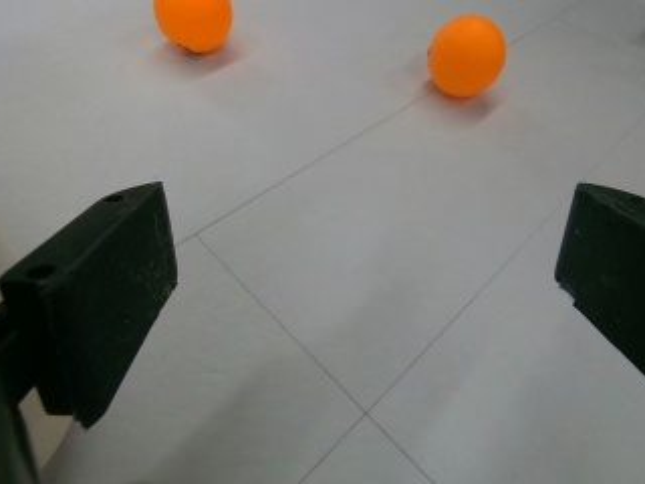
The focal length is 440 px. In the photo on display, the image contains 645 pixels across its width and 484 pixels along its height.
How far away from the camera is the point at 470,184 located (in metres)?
0.198

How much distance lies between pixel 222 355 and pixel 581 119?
22.8 centimetres

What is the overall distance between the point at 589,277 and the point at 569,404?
80 mm

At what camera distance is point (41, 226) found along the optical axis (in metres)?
0.166

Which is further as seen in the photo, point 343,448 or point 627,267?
point 343,448

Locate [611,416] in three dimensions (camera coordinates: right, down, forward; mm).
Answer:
(95, 57, 139)

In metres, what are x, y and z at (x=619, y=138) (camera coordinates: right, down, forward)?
(0.163, -0.057, 0.231)

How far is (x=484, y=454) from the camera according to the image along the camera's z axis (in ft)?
0.424

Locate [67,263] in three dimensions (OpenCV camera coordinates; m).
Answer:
(-0.037, 0.003, 0.065)

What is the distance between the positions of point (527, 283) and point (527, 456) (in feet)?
0.212

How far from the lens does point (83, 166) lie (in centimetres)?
18.7

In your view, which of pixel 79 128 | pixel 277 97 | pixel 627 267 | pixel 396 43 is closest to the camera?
pixel 627 267

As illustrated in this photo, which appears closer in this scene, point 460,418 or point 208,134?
point 460,418

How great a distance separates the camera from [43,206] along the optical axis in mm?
172

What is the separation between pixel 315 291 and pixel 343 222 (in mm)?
35

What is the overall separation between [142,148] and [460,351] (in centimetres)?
15.8

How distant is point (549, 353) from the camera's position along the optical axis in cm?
15.1

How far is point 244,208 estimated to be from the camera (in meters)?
0.179

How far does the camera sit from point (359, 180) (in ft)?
0.638

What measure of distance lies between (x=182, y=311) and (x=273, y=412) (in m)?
0.046

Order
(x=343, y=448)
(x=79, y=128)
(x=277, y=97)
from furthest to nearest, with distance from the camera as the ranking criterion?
(x=277, y=97) → (x=79, y=128) → (x=343, y=448)

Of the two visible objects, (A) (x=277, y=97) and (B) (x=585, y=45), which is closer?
(A) (x=277, y=97)

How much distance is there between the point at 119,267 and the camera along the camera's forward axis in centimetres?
7.5
